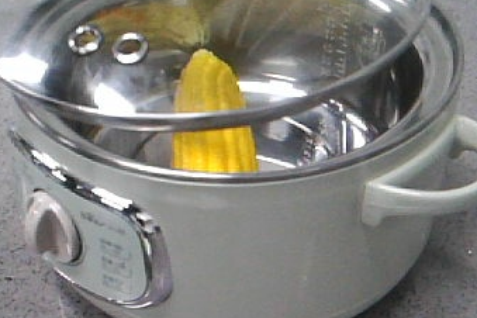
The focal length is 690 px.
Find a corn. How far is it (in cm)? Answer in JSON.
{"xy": [208, 86], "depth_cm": 41.7}
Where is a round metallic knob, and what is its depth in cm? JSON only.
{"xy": [51, 235], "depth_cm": 34.5}
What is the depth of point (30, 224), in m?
0.35
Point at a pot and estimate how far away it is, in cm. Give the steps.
Position in the image: (270, 255)
Endpoints: (18, 179), (460, 55)
Span in pixels = sqrt((460 - 18)^2 + (179 - 55)^2) = 459 px
Physical span ≈ 23.0 cm
Distance from the camera = focal length * physical span / span in pixels = 690 * 23.0 / 459 = 34.6 cm
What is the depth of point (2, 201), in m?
0.49
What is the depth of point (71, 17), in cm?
41.1
